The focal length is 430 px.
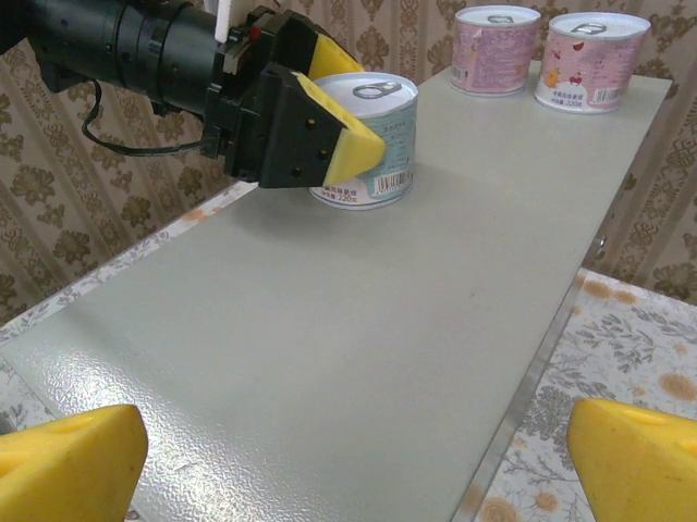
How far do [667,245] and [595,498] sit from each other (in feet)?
2.299

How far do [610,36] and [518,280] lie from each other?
0.237 metres

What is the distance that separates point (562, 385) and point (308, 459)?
505 millimetres

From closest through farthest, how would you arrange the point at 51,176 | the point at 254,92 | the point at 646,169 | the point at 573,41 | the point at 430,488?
the point at 430,488 → the point at 254,92 → the point at 573,41 → the point at 646,169 → the point at 51,176

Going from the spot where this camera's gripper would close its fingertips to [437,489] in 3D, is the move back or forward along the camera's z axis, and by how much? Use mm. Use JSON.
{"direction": "forward", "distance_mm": 50}

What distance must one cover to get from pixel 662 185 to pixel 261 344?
0.642 metres

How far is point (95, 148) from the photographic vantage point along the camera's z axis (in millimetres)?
785

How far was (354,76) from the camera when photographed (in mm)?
283

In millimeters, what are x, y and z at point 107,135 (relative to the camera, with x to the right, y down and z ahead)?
(-460, -236, 793)

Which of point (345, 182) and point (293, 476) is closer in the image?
point (293, 476)

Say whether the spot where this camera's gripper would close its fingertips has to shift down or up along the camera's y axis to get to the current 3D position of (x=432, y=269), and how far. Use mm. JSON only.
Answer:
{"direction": "up", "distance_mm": 31}

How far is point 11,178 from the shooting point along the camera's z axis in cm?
69.2

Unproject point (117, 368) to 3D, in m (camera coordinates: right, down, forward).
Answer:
(-0.105, 0.048, 0.189)

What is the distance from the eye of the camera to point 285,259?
24.1 centimetres

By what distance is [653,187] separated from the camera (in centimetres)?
60.3

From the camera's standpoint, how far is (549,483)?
0.466m

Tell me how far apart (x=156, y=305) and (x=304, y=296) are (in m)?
0.076

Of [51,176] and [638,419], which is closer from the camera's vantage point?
[638,419]

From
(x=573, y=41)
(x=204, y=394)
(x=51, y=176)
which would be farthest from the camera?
(x=51, y=176)

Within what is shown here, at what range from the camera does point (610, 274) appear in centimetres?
71.7

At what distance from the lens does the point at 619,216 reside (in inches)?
25.78

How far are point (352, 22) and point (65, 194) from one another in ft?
1.976

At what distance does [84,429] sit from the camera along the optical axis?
77 mm

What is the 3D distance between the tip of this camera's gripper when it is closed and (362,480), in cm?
6.8

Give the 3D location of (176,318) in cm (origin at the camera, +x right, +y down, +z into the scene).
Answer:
(-8.7, 2.8, 21.0)

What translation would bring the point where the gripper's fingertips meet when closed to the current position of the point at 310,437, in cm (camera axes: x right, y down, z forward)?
(-1.7, 3.1, 6.7)

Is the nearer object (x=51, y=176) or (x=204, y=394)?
(x=204, y=394)
